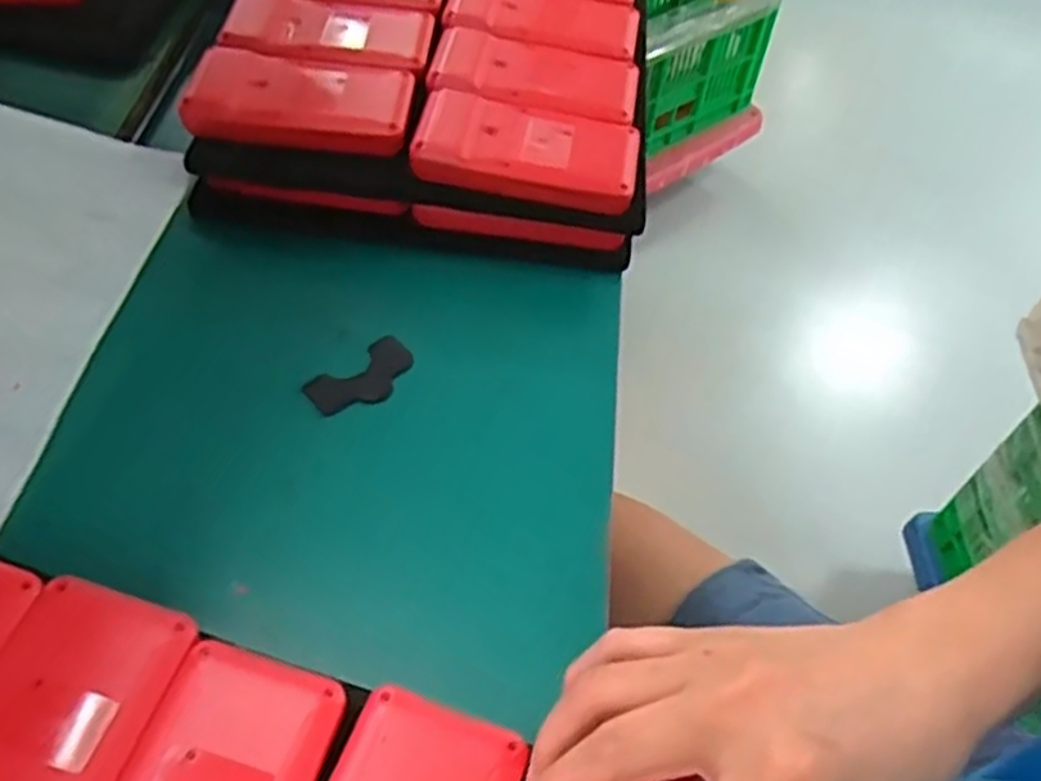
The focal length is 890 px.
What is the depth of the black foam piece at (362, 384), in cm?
44.3
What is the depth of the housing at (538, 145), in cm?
48.0
